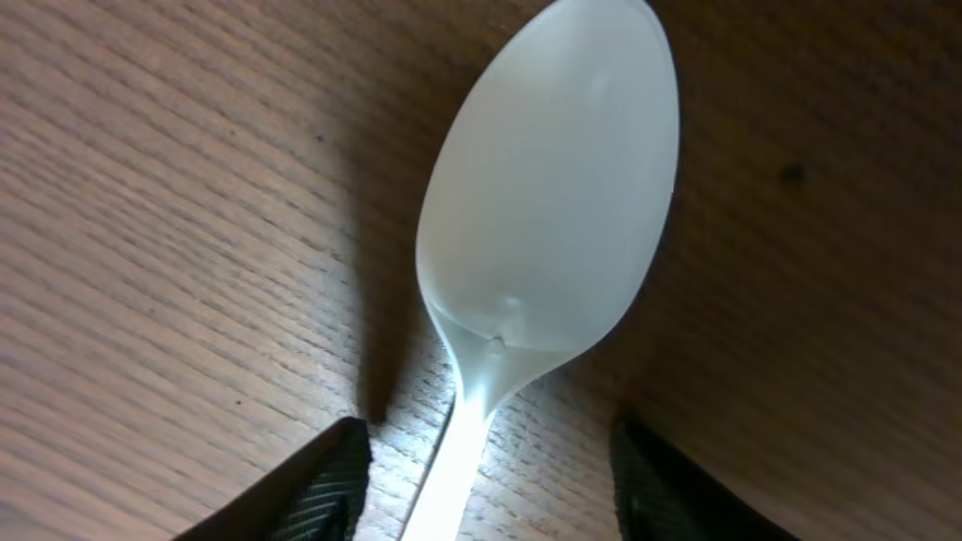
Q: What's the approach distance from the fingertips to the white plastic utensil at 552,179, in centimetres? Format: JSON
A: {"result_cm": 0.6}
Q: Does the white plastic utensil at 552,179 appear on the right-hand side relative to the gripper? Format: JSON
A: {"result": true}
